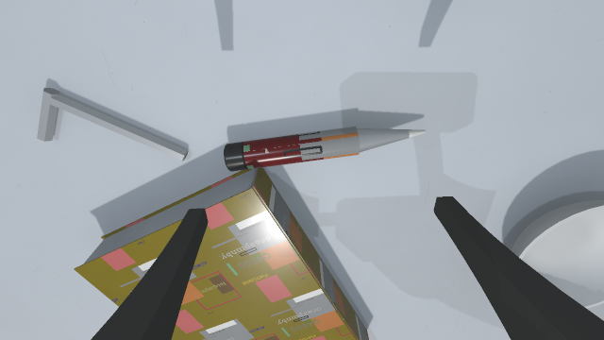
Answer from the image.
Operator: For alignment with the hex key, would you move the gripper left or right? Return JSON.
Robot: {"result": "left"}
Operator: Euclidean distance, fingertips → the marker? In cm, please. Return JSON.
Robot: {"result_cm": 5.6}
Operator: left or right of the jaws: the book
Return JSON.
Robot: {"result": "left"}
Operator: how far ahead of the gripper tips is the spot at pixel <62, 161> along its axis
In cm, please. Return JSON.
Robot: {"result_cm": 7.6}
